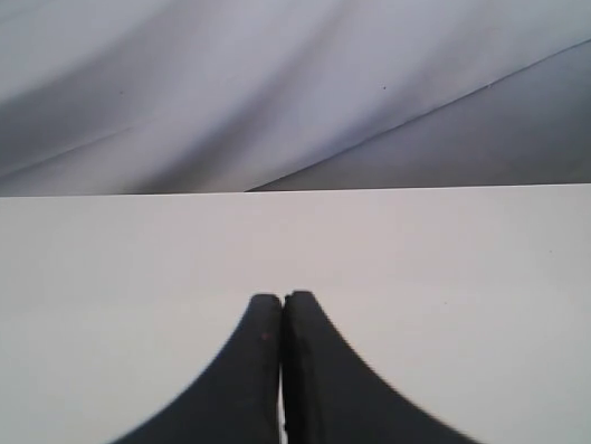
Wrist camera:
As the crow flies, the spot at (577, 415) to the bare table located at (91, 255) is 450 mm.
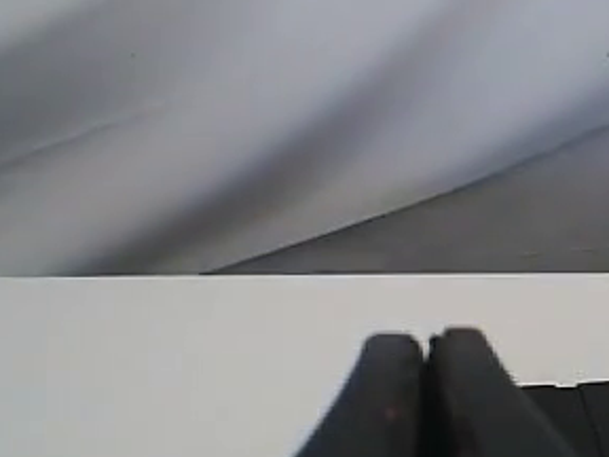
As the crow flies, the spot at (504, 265) to the spot at (497, 235) is 37 mm.
